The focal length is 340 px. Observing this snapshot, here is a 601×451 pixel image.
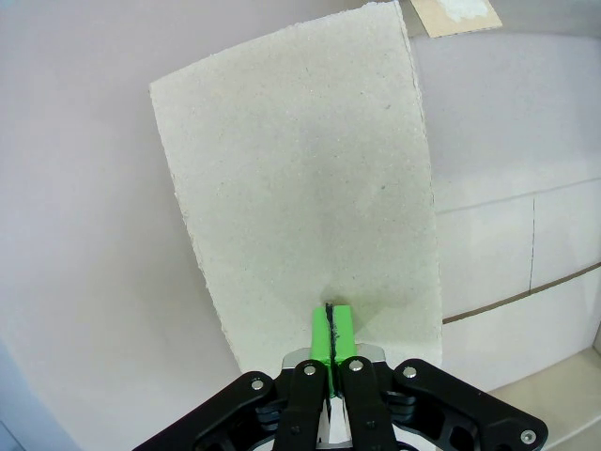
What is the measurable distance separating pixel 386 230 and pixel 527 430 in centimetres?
9.1

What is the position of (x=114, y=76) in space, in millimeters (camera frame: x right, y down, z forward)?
(-137, -113, 211)

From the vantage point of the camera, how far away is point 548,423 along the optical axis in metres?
0.233

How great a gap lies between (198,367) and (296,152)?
25.1cm

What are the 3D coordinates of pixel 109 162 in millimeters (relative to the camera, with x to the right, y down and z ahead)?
(-147, -52, 233)

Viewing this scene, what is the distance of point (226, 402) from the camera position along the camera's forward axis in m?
0.090

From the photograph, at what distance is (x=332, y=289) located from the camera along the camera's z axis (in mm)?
147

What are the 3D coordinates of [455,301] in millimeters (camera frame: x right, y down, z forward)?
(132, 61, 261)

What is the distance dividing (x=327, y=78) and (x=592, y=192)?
27.8cm

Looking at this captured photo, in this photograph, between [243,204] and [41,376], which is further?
[41,376]

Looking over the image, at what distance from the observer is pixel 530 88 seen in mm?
201

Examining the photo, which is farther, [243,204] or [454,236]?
[454,236]

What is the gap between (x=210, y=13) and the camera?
196 mm

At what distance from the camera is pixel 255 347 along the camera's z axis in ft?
0.550

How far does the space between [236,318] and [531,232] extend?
0.797ft

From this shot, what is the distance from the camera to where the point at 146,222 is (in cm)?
24.9

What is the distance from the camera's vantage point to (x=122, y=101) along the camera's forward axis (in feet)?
0.712

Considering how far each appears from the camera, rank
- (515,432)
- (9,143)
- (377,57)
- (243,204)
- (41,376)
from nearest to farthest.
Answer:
1. (515,432)
2. (377,57)
3. (243,204)
4. (9,143)
5. (41,376)

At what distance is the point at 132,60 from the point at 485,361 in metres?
0.405

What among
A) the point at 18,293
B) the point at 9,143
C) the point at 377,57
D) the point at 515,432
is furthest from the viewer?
the point at 18,293

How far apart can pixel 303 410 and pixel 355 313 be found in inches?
2.81

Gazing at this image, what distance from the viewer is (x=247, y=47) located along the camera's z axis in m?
0.119
